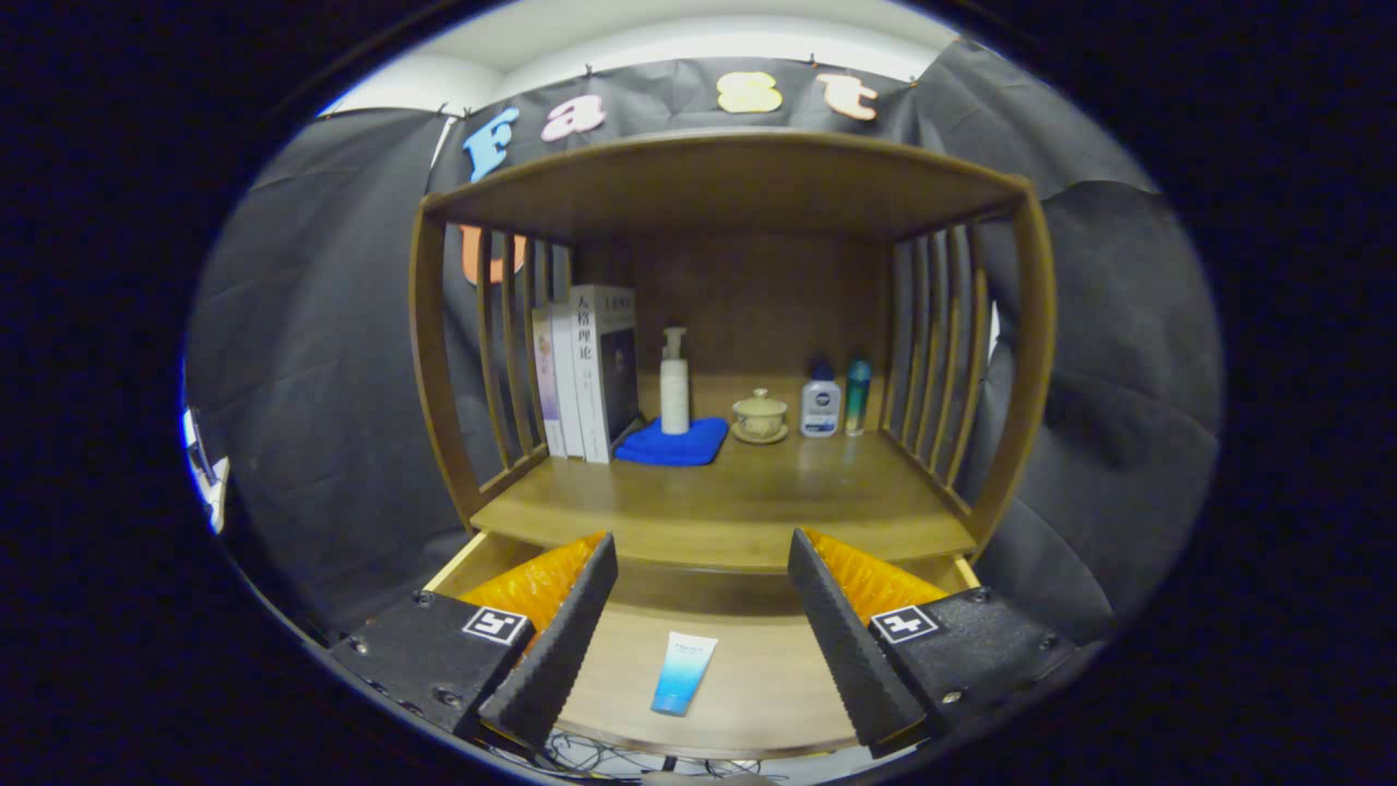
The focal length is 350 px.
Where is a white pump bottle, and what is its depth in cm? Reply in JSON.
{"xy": [675, 384], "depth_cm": 53.9}
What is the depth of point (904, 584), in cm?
8.6
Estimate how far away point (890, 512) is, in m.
0.32
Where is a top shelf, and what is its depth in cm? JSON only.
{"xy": [731, 180], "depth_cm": 26.9}
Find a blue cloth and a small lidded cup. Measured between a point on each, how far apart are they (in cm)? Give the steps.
Blue cloth: at (673, 442), depth ≈ 50.1 cm
Small lidded cup: at (760, 416), depth ≈ 49.9 cm
Difference across the image ≈ 13.1 cm
Depth difference = 50.1 - 49.9 = 0.2 cm
Distance = √(difference across the image² + depth difference²) = √(13.1² + 0.2²) = 13.1 cm
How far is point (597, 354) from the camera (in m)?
0.42
